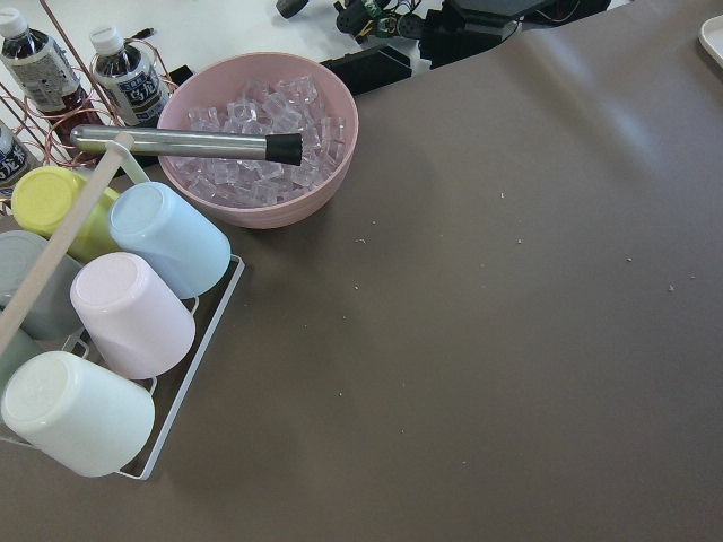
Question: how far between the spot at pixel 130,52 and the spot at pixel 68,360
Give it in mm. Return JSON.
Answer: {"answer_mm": 386}

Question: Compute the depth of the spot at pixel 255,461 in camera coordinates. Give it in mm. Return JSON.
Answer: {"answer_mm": 474}

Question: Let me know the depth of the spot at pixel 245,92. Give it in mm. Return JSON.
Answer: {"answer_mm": 571}

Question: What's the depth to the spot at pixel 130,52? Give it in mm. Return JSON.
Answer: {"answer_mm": 580}

